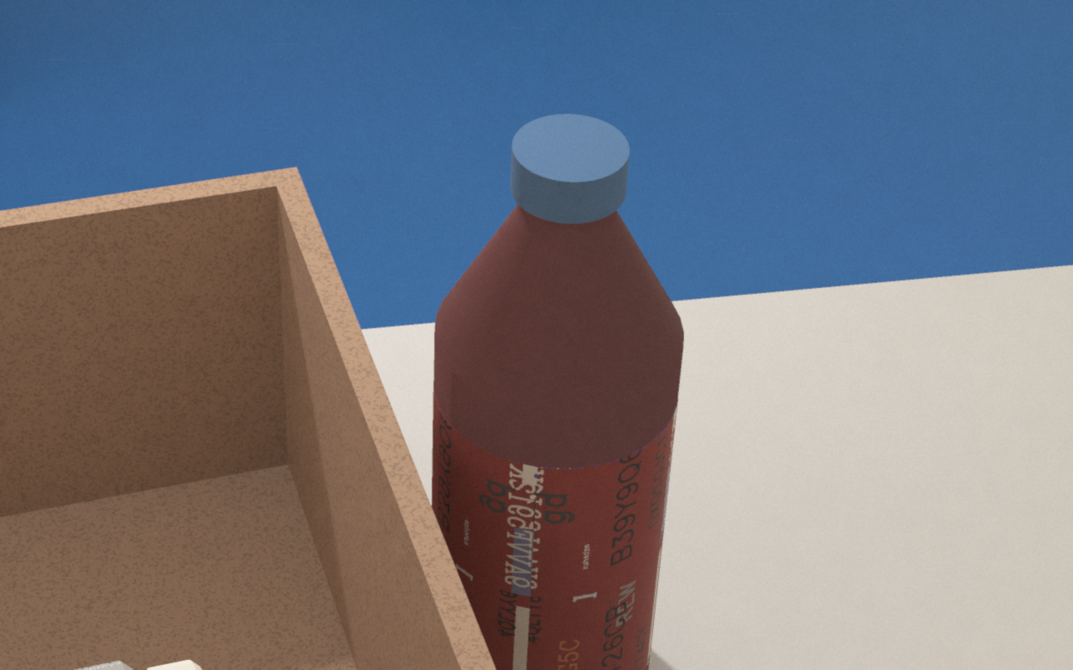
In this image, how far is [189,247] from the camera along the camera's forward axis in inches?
27.11

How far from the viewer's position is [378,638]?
0.643 metres

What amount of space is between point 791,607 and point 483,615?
12.9 centimetres

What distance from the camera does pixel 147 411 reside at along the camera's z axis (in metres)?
0.725

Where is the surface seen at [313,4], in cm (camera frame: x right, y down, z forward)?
(-21.7, -32.3, 218.6)

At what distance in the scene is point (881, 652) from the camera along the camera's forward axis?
70.8cm

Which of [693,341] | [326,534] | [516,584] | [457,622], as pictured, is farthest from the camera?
[693,341]

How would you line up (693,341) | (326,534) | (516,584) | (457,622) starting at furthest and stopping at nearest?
(693,341) → (326,534) → (516,584) → (457,622)

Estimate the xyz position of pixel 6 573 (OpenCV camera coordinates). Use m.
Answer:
(-0.170, 0.076, 0.715)

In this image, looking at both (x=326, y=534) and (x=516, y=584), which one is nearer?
(x=516, y=584)

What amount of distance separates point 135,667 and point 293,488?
0.299ft

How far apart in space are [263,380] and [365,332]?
0.092 metres

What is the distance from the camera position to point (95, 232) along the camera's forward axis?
674 mm

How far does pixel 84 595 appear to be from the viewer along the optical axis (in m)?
0.709

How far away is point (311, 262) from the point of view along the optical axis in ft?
2.152

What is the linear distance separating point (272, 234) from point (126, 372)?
2.64 inches

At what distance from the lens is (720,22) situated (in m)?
2.191

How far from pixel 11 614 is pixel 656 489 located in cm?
21.9

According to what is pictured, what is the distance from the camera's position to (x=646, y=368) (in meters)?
0.588

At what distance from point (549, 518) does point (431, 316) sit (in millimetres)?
1224

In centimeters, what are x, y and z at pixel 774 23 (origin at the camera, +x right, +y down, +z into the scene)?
(23.3, -30.6, 219.4)

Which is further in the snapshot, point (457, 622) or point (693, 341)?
point (693, 341)
